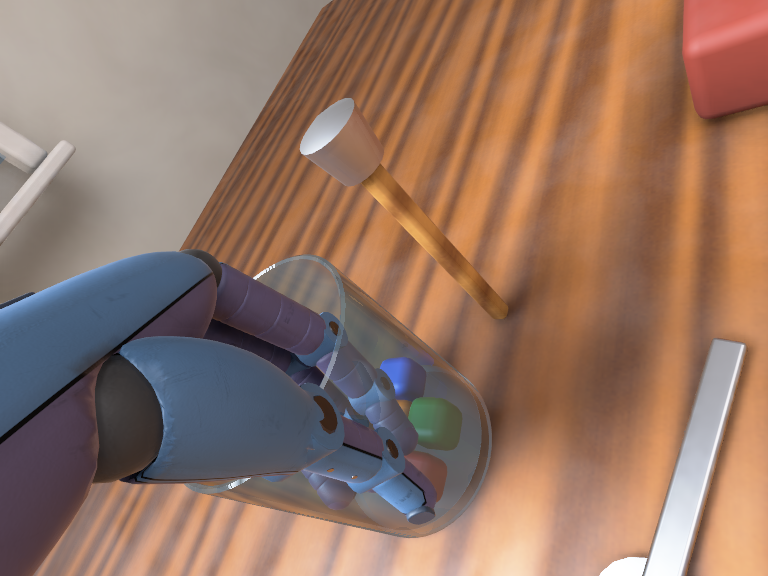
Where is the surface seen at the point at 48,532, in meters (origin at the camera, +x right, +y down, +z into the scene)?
(-0.046, 0.034, 0.061)

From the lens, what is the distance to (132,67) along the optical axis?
3.906ft

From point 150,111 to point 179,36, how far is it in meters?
0.263

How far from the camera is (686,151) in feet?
0.797

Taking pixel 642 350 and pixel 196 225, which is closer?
pixel 642 350

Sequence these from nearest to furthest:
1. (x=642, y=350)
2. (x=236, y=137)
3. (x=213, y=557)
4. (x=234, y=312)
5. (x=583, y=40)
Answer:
(x=234, y=312)
(x=642, y=350)
(x=213, y=557)
(x=583, y=40)
(x=236, y=137)

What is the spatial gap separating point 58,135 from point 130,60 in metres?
0.295

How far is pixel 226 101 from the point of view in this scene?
1391mm

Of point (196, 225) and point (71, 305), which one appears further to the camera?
point (196, 225)

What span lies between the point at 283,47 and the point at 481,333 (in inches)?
64.01

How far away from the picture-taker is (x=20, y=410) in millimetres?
61

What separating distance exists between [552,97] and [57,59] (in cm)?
123.4

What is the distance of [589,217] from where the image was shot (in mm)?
260

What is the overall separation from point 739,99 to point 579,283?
12.0 centimetres

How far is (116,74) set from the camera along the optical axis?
1160mm

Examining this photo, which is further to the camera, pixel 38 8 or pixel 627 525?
pixel 38 8

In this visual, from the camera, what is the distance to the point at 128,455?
75mm

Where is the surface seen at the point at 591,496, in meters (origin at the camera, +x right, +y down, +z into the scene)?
(0.087, 0.088, 0.187)

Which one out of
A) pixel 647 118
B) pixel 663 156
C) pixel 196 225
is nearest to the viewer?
pixel 663 156

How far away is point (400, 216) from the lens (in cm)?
19.8

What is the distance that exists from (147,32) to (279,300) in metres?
1.429

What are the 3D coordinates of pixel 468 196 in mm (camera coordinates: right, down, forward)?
(64, -69, 337)

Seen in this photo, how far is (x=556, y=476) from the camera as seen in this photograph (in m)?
0.199
